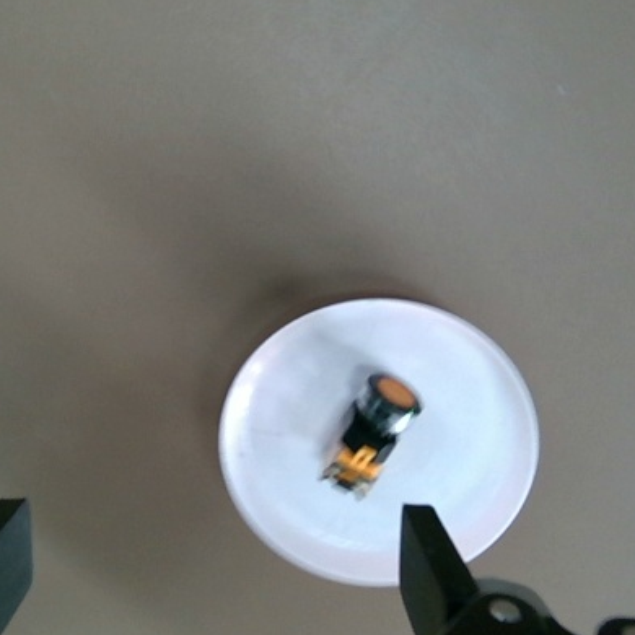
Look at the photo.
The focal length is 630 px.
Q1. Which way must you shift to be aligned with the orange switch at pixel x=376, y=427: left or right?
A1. Right.

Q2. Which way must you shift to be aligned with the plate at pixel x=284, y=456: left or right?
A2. Right.

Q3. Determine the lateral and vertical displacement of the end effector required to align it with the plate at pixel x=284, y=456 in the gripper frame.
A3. 2.6 centimetres right; 7.3 centimetres down.

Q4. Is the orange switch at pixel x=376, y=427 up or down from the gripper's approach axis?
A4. Down.

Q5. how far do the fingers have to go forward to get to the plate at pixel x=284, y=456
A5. Approximately 22.7 centimetres.

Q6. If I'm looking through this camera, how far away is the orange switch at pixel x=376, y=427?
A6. Approximately 34.8 centimetres.

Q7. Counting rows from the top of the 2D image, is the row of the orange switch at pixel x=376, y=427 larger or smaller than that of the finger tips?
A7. Smaller.

